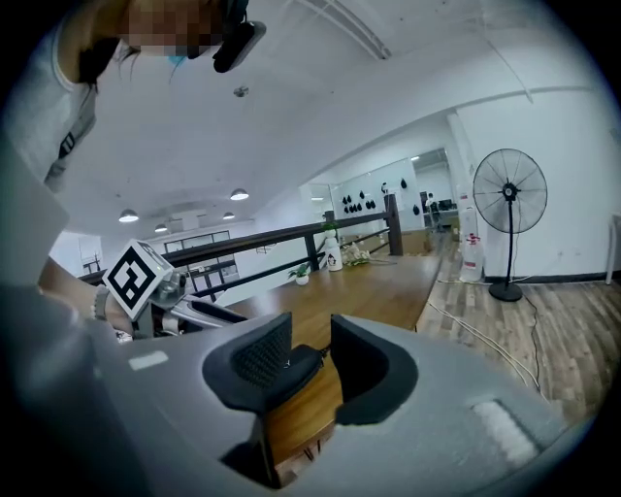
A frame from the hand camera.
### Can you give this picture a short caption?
A gripper reaches over a wooden surface in a bright, white-walled room.

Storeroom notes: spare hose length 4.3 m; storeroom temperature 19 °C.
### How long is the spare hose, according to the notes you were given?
The spare hose is 4.3 m long.

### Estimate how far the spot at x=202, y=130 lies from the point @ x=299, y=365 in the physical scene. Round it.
3.7 m

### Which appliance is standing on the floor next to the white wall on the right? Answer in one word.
Fan

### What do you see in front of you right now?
I see my dark gripper jaws above a brown wooden surface, with a person at the upper left, a black-and-white marker cube, a dark railing, potted greenery and a standing fan on a wood-look floor.

